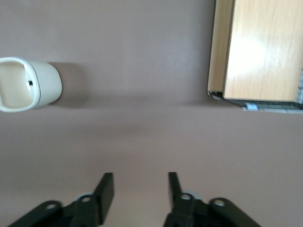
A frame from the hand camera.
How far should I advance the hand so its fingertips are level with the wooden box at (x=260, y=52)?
around 9.3 inches
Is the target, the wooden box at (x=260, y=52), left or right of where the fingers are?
right
